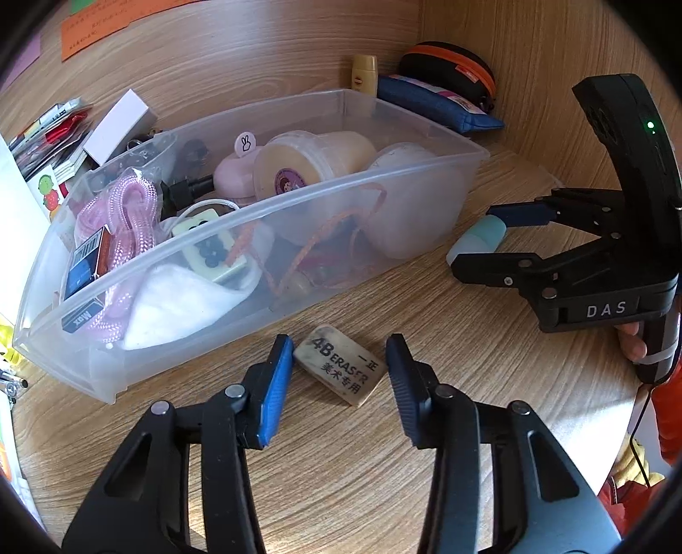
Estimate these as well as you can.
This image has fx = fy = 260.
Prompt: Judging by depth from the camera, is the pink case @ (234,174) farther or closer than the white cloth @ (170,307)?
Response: Farther.

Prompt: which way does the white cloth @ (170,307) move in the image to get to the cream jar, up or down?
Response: Up.

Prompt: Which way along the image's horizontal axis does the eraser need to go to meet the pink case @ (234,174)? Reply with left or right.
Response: Left.

